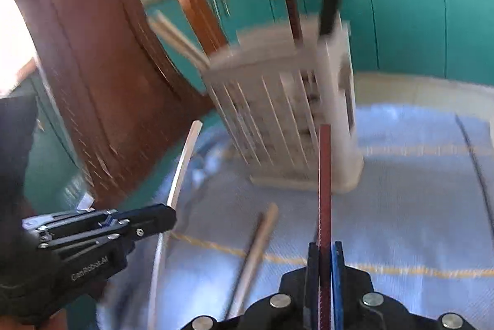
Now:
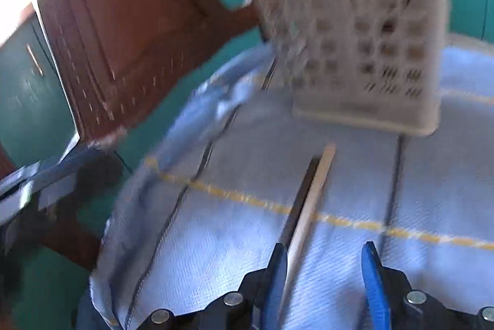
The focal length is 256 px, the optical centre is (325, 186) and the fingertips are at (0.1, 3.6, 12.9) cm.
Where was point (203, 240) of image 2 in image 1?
[185, 277]
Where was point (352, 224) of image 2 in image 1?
[288, 261]
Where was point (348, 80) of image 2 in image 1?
[283, 156]
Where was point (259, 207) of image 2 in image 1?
[225, 252]
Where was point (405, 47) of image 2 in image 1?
[314, 130]
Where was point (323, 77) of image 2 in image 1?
[265, 155]
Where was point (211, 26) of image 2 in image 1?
[185, 108]
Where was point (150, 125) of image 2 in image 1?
[144, 191]
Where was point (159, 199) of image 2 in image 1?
[152, 248]
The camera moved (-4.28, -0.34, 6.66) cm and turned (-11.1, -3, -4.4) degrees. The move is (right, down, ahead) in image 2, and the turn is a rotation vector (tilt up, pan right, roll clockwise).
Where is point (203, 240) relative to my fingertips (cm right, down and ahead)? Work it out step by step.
In image 1: (185, 277)
Lens distortion: too large to triangulate
Depth ~ 16.9 cm
Right of the camera ~ -9.0 cm
Down from the camera ~ 4.0 cm
From the fingertips = (right, down, depth) - fingertips = (-9.0, 4.0, 16.9) - (0.1, 3.6, 12.9) = (-9.1, 0.4, 4.0) cm
Between the fingers? no
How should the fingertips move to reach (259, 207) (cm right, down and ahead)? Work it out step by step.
In image 1: (225, 252)
Lens distortion: too large to triangulate
Depth ~ 17.9 cm
Right of the camera ~ -4.8 cm
Down from the camera ~ 1.5 cm
From the fingertips = (right, down, depth) - fingertips = (-4.8, 1.5, 17.9) - (0.1, 3.6, 12.9) = (-4.9, -2.1, 5.0) cm
Between the fingers? no
